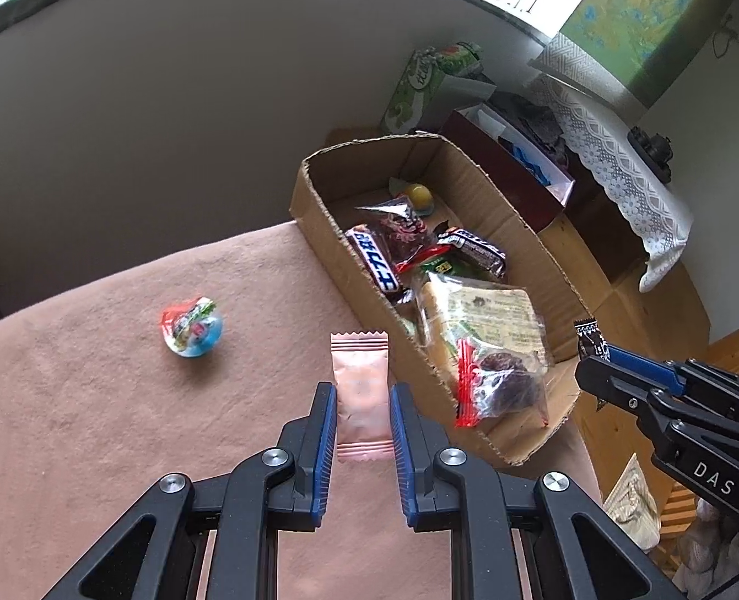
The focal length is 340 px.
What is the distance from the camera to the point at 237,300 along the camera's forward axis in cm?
23.0

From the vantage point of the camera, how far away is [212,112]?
0.531 m

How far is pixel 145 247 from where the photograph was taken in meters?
0.734

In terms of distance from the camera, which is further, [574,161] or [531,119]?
[574,161]

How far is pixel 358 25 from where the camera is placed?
1.635 ft

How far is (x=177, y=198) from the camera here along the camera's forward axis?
2.195 feet

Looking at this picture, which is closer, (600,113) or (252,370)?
(252,370)

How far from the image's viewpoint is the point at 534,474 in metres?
0.239

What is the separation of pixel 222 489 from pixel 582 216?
1455 mm

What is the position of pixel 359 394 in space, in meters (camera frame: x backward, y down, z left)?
(-0.122, 0.035, 0.004)

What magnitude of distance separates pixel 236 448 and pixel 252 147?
2.219ft

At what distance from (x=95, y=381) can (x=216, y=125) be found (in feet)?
1.901

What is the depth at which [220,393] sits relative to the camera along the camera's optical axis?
0.198m

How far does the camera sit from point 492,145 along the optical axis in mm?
607

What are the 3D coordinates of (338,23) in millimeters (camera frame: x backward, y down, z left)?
(-478, -518, 55)

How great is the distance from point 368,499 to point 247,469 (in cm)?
15.9

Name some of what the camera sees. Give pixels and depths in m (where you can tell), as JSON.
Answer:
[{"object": "pink cloth", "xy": [66, 407]}, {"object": "red-sealed bag", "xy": [497, 385], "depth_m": 0.181}, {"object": "pink snack packet", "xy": [359, 380], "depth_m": 0.124}, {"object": "cardboard box", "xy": [315, 214], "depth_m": 0.229}]

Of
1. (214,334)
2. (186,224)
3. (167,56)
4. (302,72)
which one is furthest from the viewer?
(186,224)
